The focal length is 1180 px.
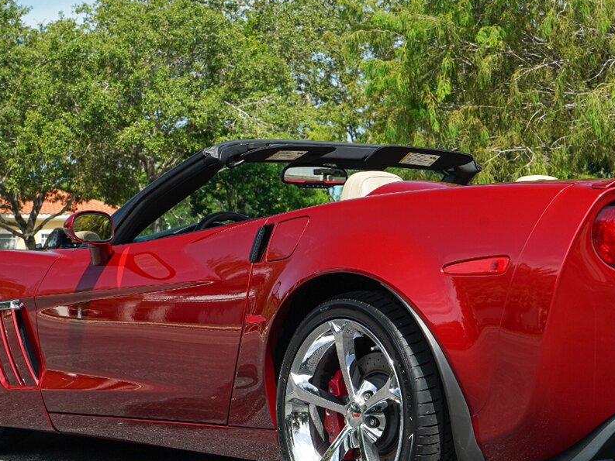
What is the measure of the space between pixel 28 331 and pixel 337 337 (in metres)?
1.87

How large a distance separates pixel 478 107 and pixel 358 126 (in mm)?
16906

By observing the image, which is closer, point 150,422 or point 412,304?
point 412,304

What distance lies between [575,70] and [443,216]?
19.3 metres

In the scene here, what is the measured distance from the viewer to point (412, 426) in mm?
3377

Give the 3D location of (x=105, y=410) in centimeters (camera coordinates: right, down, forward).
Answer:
(-79, 70, 462)

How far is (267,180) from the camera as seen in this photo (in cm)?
473

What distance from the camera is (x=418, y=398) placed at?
3367 millimetres

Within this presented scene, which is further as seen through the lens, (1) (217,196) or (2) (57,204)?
(2) (57,204)

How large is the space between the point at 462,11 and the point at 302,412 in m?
19.8

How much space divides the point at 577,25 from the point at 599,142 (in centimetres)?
253

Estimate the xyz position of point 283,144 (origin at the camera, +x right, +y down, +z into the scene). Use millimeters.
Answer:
(-93, -334, 4573)

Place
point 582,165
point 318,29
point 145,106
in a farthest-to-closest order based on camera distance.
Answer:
point 318,29
point 145,106
point 582,165

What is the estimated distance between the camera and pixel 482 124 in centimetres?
2304

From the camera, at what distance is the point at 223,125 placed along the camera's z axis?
128 ft

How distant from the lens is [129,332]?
14.7 ft

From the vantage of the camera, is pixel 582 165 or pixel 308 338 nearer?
pixel 308 338

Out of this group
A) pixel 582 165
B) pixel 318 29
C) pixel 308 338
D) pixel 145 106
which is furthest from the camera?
pixel 318 29

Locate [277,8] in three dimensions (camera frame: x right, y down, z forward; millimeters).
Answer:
(-1271, -9317, 49566)

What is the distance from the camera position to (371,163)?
4913 mm

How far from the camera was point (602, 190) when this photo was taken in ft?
10.6

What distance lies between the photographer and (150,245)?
452 centimetres

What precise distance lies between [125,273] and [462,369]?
5.63ft
